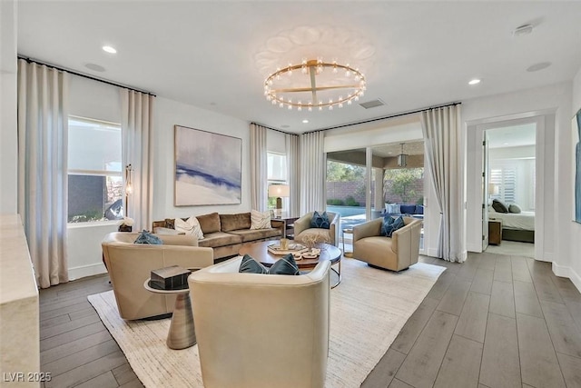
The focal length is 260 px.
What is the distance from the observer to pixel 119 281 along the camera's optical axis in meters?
2.25

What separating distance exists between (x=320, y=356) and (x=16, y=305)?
1280 millimetres

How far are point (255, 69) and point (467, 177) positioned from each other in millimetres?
4667

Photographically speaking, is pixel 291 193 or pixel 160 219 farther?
pixel 291 193

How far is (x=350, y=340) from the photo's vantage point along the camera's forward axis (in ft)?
6.85

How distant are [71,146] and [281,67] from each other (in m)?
3.13

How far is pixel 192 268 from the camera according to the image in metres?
2.39

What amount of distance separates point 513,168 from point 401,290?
7.16 metres

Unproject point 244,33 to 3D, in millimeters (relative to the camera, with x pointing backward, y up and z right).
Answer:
(-2477, 1560, -445)

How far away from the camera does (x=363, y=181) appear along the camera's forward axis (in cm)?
598

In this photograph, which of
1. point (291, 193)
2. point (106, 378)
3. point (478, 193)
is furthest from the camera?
point (291, 193)

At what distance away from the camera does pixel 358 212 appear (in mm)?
6113

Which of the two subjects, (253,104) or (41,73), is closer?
(41,73)

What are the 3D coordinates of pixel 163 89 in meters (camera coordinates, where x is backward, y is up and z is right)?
(-3.94, 1.61, -1.95)

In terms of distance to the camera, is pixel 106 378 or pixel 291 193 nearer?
pixel 106 378

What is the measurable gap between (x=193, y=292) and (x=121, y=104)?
3.72m

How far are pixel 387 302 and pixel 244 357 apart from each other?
1983 millimetres

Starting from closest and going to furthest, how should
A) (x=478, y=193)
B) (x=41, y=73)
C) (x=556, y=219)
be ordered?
(x=41, y=73) < (x=556, y=219) < (x=478, y=193)

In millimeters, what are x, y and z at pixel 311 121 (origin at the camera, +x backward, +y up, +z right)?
(-5645, 1607, 472)

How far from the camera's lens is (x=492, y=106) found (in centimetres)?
415

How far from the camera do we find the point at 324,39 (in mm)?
2551

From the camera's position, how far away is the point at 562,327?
230cm

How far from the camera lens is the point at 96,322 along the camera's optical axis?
236 centimetres
